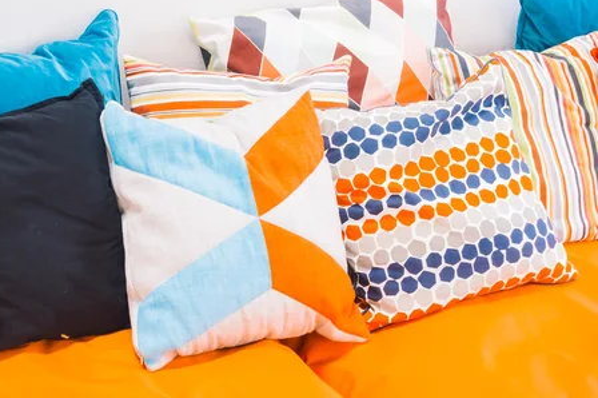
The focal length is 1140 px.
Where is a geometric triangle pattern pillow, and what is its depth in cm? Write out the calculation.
Pixel: (230, 229)
Endpoints: (179, 119), (278, 338)
Apparent span = √((278 − 179)² + (338 − 119)²) = 240 px
True span ≈ 42.2 cm
Distance from the camera = focal length × true span ÷ apparent span = 1140 × 42.2 ÷ 240 = 200.4 cm
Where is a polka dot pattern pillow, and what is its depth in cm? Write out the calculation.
Pixel: (438, 203)
Endpoints: (379, 110), (491, 291)
Apparent span = √((491 − 379)² + (291 − 110)²) = 213 px
True span ≈ 40.2 cm
Distance from the camera = focal length × true span ÷ apparent span = 1140 × 40.2 ÷ 213 = 215.2 cm
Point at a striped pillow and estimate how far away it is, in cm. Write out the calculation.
Pixel: (226, 88)
Endpoints: (130, 91), (346, 86)
Apparent span = √((346 − 130)² + (91 − 86)²) = 216 px
True span ≈ 42.8 cm
Distance from the camera = focal length × true span ÷ apparent span = 1140 × 42.8 ÷ 216 = 225.9 cm
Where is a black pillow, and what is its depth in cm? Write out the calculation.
Pixel: (12, 227)
Endpoints: (10, 112), (10, 347)
Apparent span = 347 − 112 = 235 px
True span ≈ 40.3 cm
Distance from the camera = focal length × true span ÷ apparent span = 1140 × 40.3 ÷ 235 = 195.5 cm
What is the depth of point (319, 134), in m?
2.157
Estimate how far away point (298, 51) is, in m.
2.416
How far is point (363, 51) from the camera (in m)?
2.449
